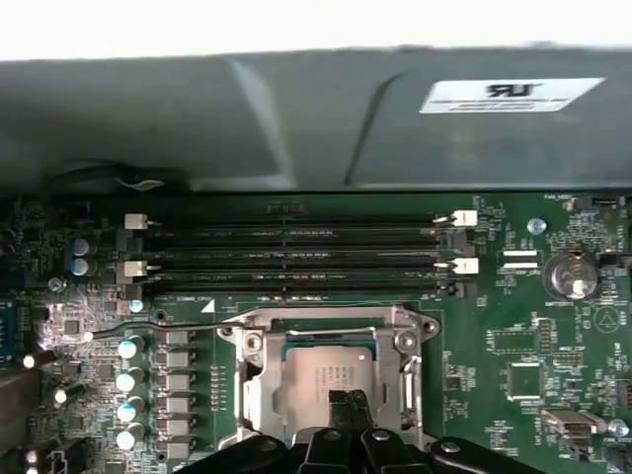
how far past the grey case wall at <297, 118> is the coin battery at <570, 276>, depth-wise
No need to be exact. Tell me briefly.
Something like 3 in.
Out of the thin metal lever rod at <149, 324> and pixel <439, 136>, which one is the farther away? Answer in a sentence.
The farther one is the thin metal lever rod at <149, 324>.
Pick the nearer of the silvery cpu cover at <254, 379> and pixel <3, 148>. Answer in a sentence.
Pixel <3, 148> is closest.
